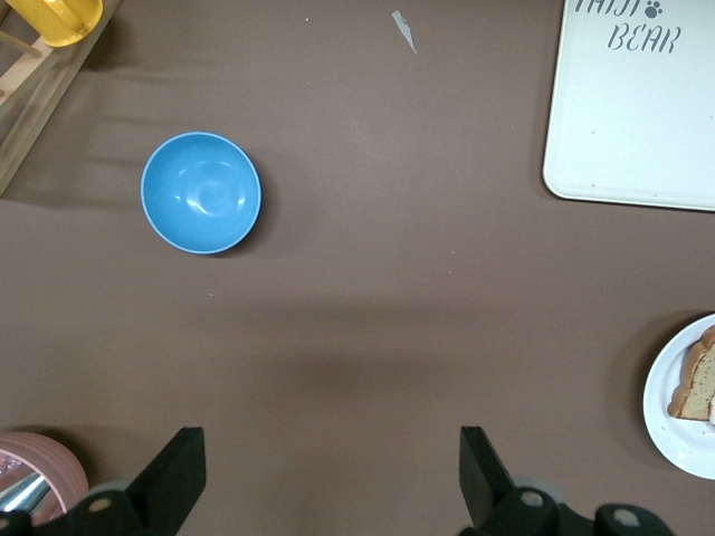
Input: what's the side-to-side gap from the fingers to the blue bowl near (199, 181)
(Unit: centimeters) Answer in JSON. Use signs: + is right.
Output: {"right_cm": -18.7}
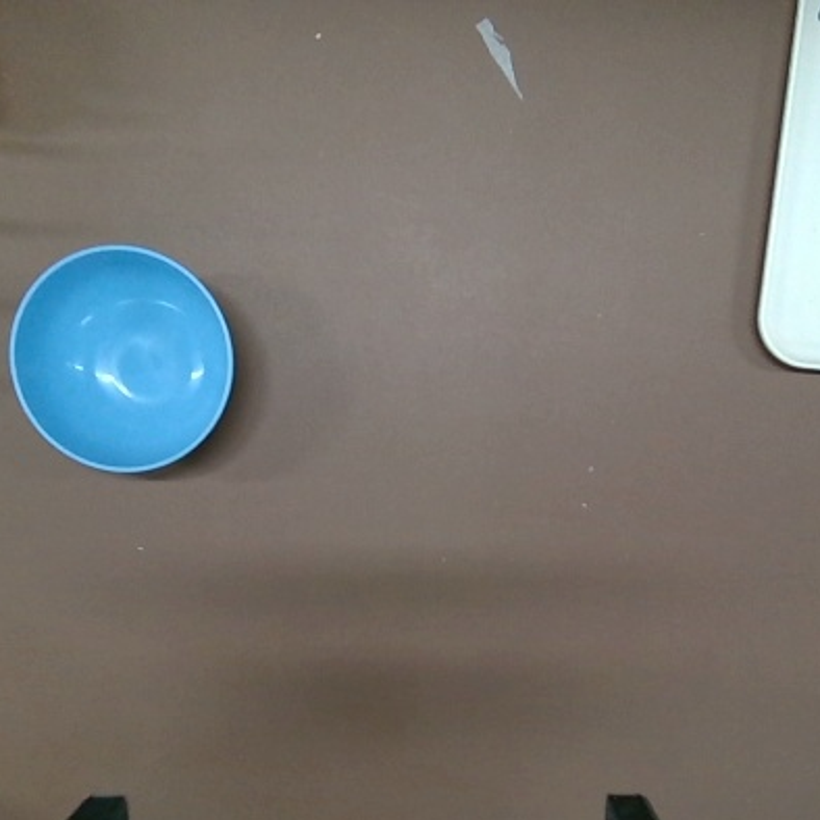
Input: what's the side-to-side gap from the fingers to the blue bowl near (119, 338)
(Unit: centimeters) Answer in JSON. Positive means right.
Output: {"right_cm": -18.7}
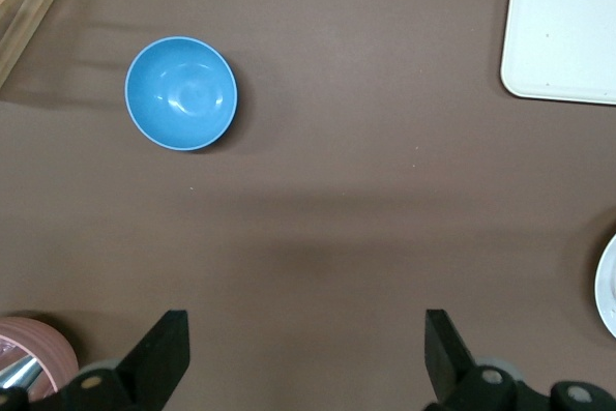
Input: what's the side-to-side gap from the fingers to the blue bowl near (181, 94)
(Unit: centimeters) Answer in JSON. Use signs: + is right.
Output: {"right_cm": -18.9}
